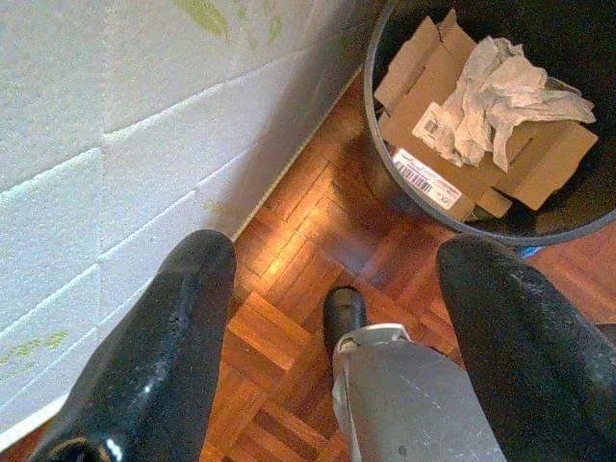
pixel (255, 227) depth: 66.1 cm
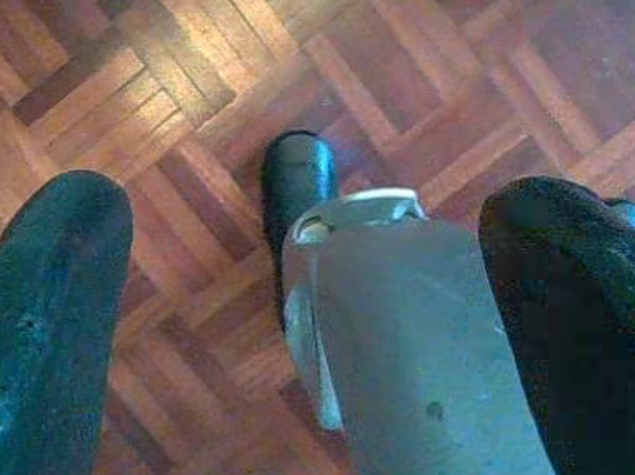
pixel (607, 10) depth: 63.5 cm
